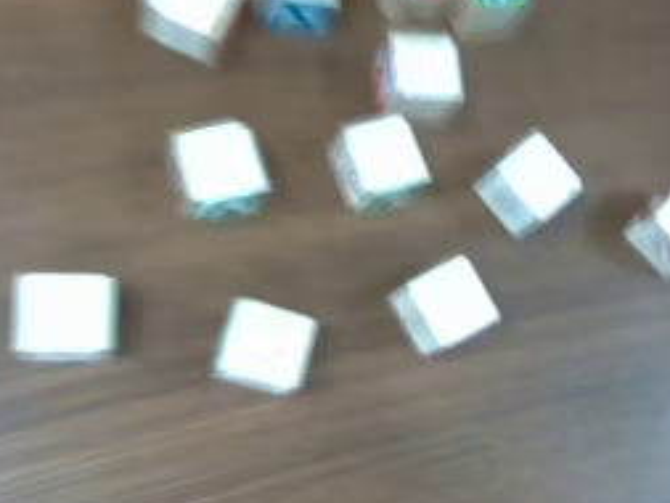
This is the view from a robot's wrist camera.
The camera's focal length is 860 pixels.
Tell me how far into the scene pixel 19,435 sits, measured from the camera. In m, please.

about 0.347 m

Could you estimate how far pixel 321,152 is from the camera? In m, please.

about 0.413 m

From this vantage point, how far off is pixel 260,181? In m, please.

about 0.369 m

how far is it pixel 260,181 to pixel 321,152
In m, please.

about 0.054 m

Measure how far pixel 358,448 and pixel 19,435 are from each other. In m, please.

about 0.141 m

How far back from the lens is pixel 141,403? In m, please.

about 0.361 m

